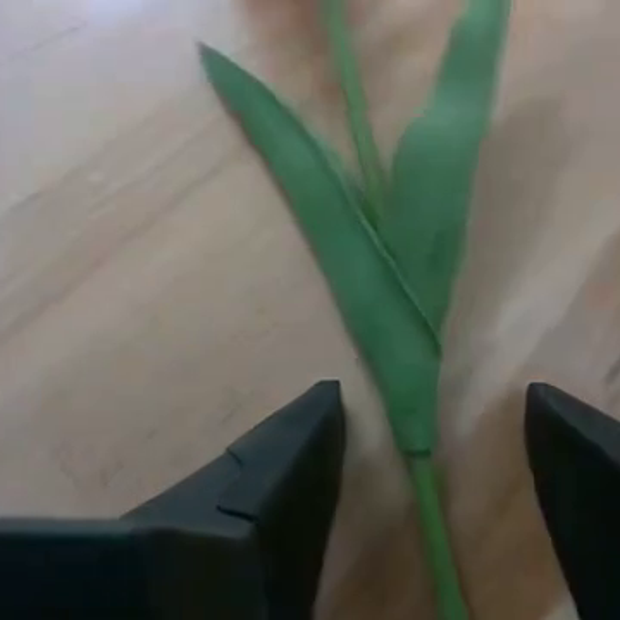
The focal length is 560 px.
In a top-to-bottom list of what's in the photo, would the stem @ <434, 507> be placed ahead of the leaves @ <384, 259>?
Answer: No.
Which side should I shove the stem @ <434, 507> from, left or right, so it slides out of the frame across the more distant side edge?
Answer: Right.
